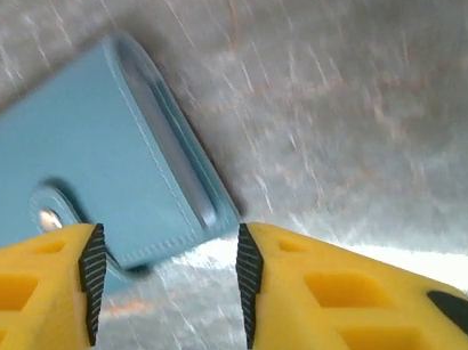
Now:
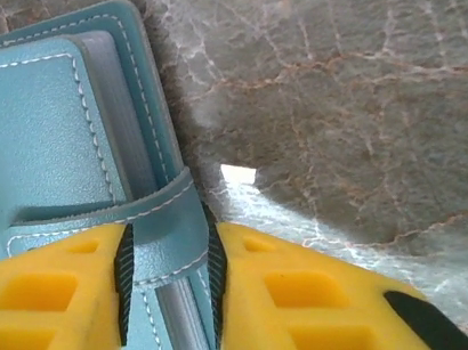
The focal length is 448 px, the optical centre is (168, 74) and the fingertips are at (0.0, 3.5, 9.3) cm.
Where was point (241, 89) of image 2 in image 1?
[212, 113]
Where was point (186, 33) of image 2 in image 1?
[179, 81]
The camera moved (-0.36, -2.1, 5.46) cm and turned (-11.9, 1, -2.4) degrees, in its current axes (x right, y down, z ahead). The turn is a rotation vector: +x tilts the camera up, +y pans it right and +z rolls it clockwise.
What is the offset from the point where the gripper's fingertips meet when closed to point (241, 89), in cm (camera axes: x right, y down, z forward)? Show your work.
Match in image 1: (212, 113)
Lens distortion: small
With the camera's turn undone = (212, 113) rotated by (11.9, -1, 2.4) degrees = (205, 21)
Parallax in y = 21 - 89 = -68 px
Pixels from centre = 21 - 74 = -53 px
Depth = (focal length · move down - pixels from centre · move ahead) / parallax = (448 · (-2.1) - (-53) · 5.46) / (-68) = (-940.8 - (-289.38)) / (-68) = -651.42 / (-68) = 9.6 cm
Right of the camera = (x - centre x) · depth / focal length = (241 - 168) · 9.6 / 448 = 1.6 cm
Down from the camera = (y - centre y) · depth / focal length = (89 - 74) · 9.6 / 448 = 0.3 cm
Offset = (right, down, depth) - fingertips = (1.6, 0.3, 9.6) - (0.0, 3.5, 9.3) = (1.6, -3.2, 0.3) cm
If I closed now, would that point be between the fingertips? no
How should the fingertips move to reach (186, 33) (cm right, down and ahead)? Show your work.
Match in image 1: (179, 81)
Lens distortion: small
With the camera's turn undone = (179, 81) rotated by (11.9, -1, 2.4) degrees = (173, -13)
Parallax in y = -13 - 33 = -46 px
Pixels from centre = -13 - 74 = -87 px
Depth = (focal length · move down - pixels from centre · move ahead) / parallax = (448 · (-2.1) - (-87) · 5.46) / (-46) = (-940.8 - (-475.02)) / (-46) = -465.78 / (-46) = 10.1 cm
Right of the camera = (x - centre x) · depth / focal length = (186 - 168) · 10.1 / 448 = 0.4 cm
Down from the camera = (y - centre y) · depth / focal length = (33 - 74) · 10.1 / 448 = -0.9 cm
Offset = (right, down, depth) - fingertips = (0.4, -0.9, 10.1) - (0.0, 3.5, 9.3) = (0.4, -4.4, 0.8) cm
If I closed now, would that point be between the fingertips? no
